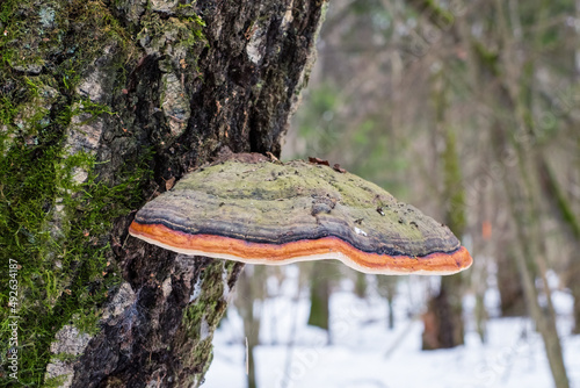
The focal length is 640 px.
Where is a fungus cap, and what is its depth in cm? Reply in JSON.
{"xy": [296, 218], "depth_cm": 35.4}
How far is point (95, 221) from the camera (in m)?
0.38
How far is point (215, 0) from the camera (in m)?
0.40
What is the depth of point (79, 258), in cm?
37.8
